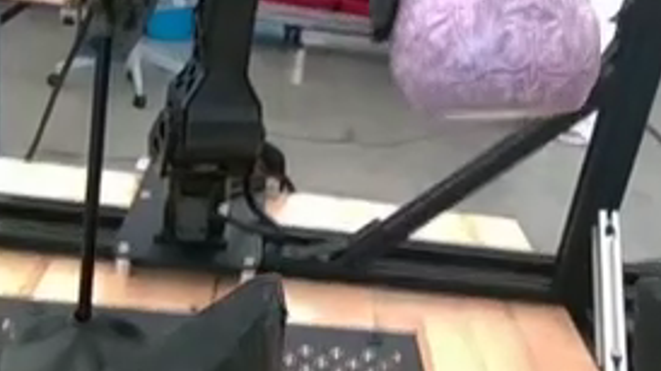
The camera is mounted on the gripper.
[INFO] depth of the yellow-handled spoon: no yellow-handled spoon in view
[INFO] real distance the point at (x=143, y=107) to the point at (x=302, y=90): 895 millimetres
